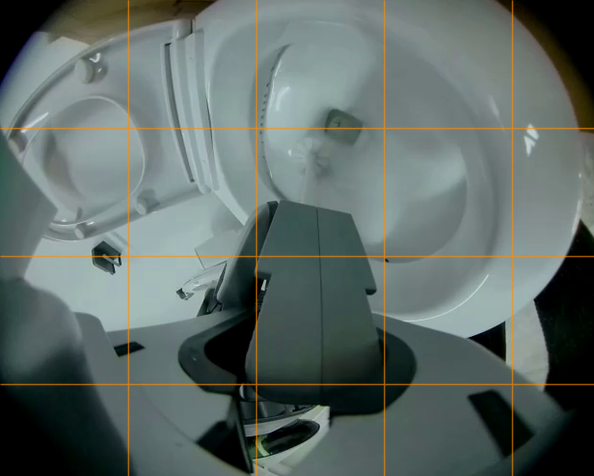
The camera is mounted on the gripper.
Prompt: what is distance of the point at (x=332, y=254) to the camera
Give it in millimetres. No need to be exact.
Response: 93 mm

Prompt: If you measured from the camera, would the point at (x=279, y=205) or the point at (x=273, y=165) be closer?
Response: the point at (x=279, y=205)

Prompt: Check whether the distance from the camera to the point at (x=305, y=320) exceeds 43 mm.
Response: yes

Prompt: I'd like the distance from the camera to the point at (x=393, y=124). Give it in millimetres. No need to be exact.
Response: 187 mm

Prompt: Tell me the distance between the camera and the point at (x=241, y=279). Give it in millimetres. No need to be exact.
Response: 91 mm

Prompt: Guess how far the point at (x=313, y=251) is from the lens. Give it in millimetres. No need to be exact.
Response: 93 mm

